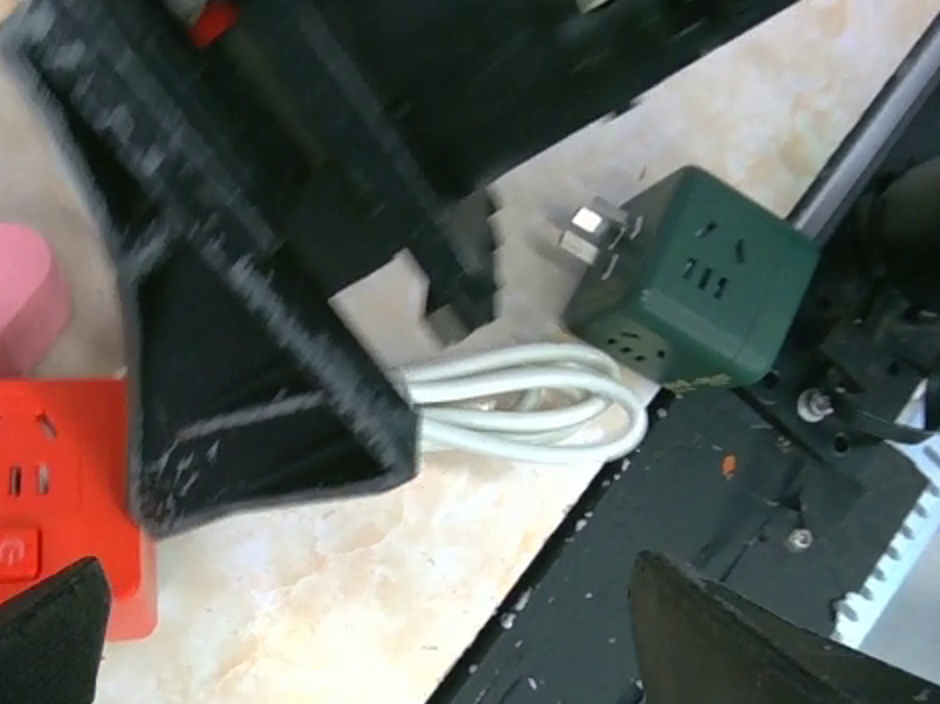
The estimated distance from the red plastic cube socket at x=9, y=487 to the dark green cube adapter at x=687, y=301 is 21.2 centimetres.
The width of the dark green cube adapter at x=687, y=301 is 8.2 centimetres.
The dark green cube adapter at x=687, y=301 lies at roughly 28.1 centimetres from the camera.
